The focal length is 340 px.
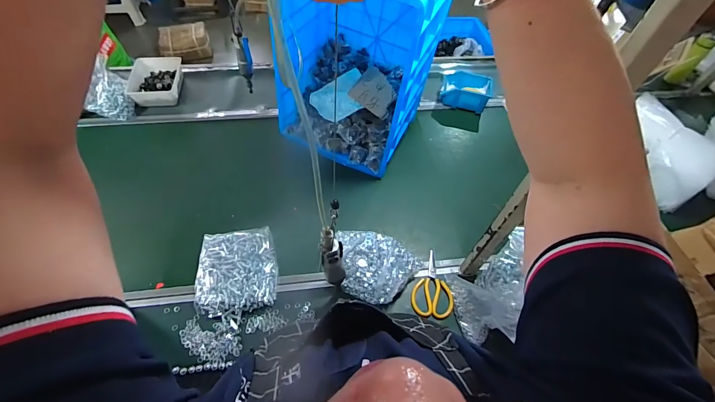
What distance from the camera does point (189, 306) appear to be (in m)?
0.868

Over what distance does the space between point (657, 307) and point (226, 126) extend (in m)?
1.255

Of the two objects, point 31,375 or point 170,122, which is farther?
point 170,122

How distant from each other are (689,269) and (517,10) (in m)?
0.815

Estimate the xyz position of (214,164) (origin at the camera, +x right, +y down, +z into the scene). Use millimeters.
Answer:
(-519, -133, 1243)

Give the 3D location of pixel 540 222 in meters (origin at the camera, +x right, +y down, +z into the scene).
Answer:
(0.151, 0.018, 0.282)

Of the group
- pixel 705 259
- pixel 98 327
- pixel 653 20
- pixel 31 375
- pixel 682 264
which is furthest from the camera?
pixel 705 259

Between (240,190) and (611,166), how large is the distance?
1184 mm

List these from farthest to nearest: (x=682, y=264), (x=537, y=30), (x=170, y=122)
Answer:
(x=170, y=122) → (x=682, y=264) → (x=537, y=30)

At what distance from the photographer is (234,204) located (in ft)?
4.099

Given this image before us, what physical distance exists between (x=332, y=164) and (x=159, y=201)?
61.4 cm

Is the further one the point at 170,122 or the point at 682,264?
the point at 170,122

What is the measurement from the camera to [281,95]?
1030mm

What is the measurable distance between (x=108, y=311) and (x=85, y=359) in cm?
2.2

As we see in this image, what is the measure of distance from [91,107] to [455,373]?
4.357 feet

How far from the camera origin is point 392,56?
1.086 meters

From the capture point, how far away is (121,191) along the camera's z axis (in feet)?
3.645

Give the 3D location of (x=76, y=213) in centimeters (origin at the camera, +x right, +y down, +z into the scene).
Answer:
(-12.9, 0.6, 15.7)

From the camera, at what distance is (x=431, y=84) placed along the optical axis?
129.6 centimetres

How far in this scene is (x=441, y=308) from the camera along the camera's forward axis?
0.883 m

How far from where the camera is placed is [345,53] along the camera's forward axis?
42.63 inches

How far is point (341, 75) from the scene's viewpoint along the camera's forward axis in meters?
1.079

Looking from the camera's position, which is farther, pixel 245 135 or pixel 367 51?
pixel 245 135
